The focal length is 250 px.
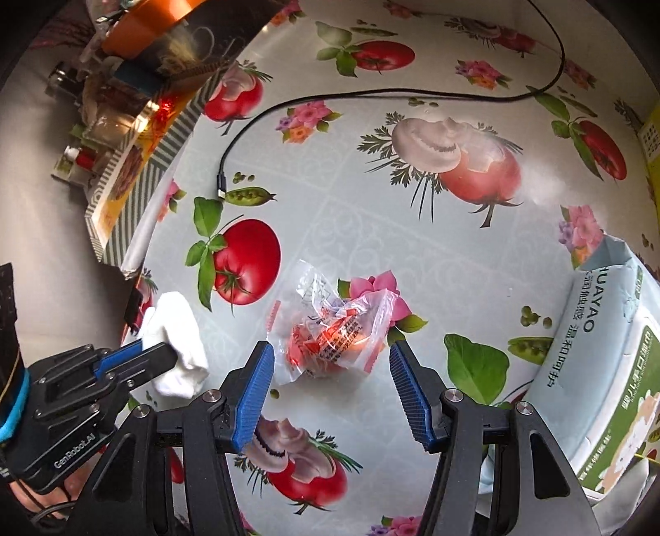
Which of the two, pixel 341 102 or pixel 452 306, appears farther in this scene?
pixel 341 102

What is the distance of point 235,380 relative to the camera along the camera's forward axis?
3.33 inches

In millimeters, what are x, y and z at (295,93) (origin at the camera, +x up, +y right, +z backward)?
(186, -33, -201)

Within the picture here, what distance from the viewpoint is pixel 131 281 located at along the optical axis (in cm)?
26.4

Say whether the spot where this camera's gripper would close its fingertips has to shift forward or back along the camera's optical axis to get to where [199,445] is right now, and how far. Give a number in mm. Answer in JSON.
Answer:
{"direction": "back", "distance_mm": 79}

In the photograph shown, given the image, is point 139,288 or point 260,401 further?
point 139,288

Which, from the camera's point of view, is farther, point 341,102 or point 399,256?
point 341,102

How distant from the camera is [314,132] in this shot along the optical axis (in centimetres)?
18.7

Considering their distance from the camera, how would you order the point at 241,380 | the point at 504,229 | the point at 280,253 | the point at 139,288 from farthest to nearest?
the point at 139,288, the point at 280,253, the point at 504,229, the point at 241,380

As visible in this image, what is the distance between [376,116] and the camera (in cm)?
17.2

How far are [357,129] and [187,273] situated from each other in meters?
0.194

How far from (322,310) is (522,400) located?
5.28 inches

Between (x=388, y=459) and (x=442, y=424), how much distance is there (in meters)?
0.096

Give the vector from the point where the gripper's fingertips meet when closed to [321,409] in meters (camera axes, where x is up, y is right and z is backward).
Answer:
(-0.047, -0.006, -0.021)

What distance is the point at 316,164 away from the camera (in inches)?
7.09

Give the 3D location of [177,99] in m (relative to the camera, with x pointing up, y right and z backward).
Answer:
(0.321, -0.268, -0.303)

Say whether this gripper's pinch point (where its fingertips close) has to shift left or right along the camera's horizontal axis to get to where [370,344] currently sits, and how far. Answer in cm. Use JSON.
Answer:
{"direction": "right", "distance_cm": 2.0}

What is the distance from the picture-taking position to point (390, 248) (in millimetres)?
153

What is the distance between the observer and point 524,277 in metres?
0.122

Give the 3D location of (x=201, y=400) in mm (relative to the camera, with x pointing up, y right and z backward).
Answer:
(-40, -42, -70)

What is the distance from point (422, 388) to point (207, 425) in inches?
2.81

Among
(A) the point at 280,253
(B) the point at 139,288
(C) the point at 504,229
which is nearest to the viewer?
(C) the point at 504,229

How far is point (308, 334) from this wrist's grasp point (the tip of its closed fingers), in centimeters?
1.7

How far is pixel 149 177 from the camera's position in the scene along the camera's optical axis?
0.246 metres

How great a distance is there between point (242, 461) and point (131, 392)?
18.4 centimetres

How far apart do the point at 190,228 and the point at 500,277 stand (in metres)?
0.257

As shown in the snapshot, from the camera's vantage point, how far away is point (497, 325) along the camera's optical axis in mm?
124
